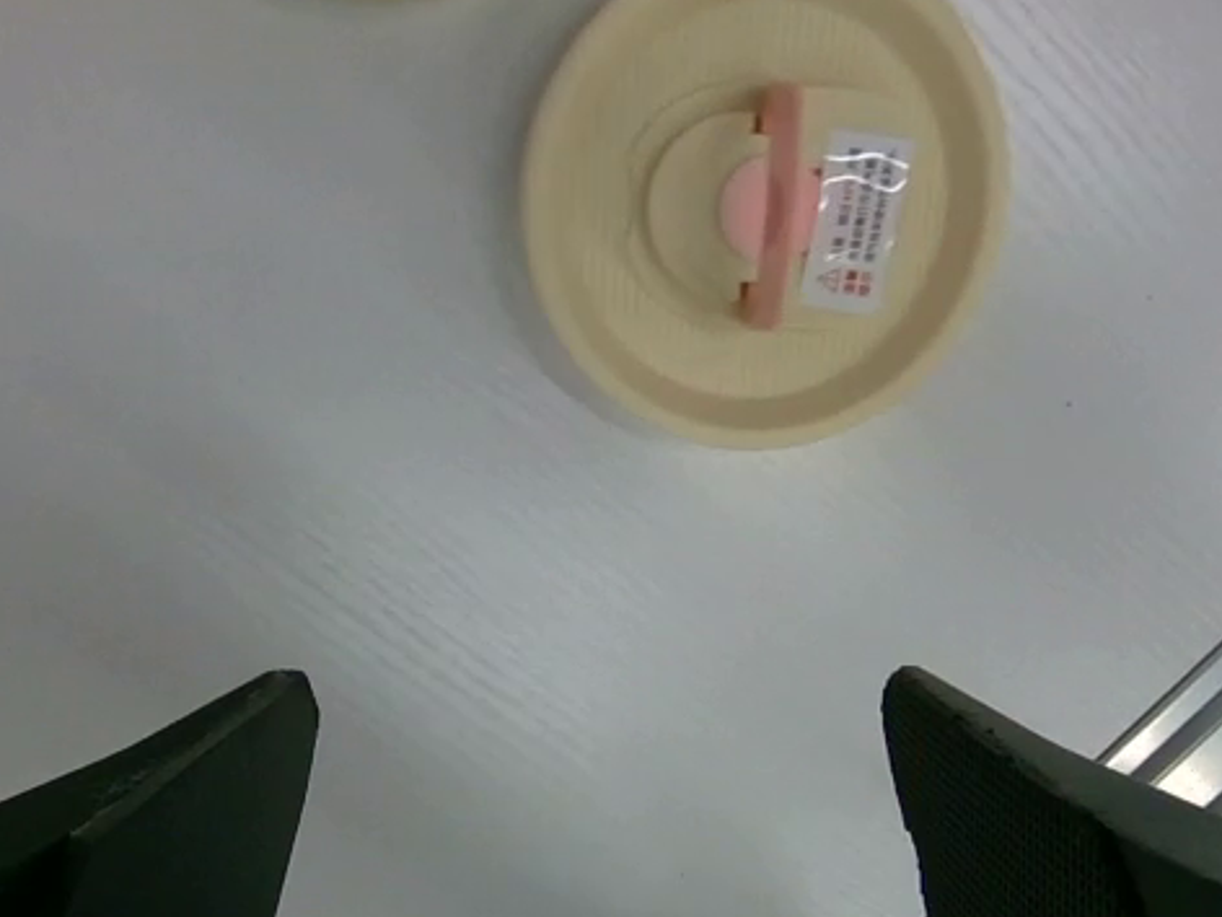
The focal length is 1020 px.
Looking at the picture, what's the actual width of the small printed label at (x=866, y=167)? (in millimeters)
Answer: 20 millimeters
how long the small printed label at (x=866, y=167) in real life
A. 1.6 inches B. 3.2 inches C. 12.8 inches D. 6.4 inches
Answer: A.
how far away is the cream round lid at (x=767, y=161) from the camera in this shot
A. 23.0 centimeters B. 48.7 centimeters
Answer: A.
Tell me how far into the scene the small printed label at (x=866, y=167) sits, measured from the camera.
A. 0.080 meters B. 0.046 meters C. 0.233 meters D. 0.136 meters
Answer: C.
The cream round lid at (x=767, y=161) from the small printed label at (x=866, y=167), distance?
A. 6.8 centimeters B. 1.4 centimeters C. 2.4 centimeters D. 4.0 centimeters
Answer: C.
